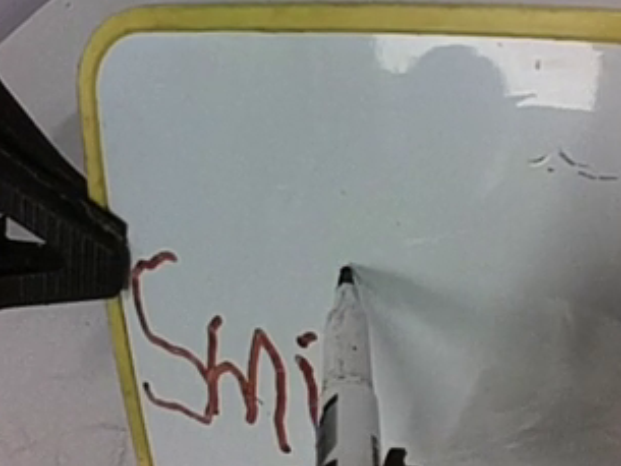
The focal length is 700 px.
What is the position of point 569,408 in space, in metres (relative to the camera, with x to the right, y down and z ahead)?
(0.053, 0.037, 0.136)

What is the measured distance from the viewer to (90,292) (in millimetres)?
175

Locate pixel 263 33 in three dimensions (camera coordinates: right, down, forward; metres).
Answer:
(-0.010, -0.040, 0.136)

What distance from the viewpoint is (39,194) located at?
16.8cm

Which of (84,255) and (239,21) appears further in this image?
(84,255)

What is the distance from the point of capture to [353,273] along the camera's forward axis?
0.15 m

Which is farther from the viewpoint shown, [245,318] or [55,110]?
[55,110]

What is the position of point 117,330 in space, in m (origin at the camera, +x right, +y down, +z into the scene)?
(-0.053, 0.027, 0.186)

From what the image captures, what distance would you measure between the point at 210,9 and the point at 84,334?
24.6 centimetres

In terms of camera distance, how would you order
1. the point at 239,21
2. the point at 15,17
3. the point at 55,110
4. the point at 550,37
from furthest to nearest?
the point at 15,17 > the point at 55,110 > the point at 239,21 > the point at 550,37

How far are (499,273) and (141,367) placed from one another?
0.10 meters

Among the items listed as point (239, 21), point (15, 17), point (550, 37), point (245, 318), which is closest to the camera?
point (550, 37)

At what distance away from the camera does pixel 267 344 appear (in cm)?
16.4

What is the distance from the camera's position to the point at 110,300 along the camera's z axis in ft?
0.60

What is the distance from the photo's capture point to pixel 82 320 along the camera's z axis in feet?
1.15

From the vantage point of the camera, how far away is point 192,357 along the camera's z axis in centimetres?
17.7

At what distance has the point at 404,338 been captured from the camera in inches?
5.79

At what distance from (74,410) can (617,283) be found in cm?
27.1

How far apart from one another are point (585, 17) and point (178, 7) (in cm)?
8.3

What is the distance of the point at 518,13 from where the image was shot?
11.3 centimetres

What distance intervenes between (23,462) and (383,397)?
9.02 inches

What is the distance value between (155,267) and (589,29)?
0.375 ft

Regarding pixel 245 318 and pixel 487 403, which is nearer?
pixel 487 403
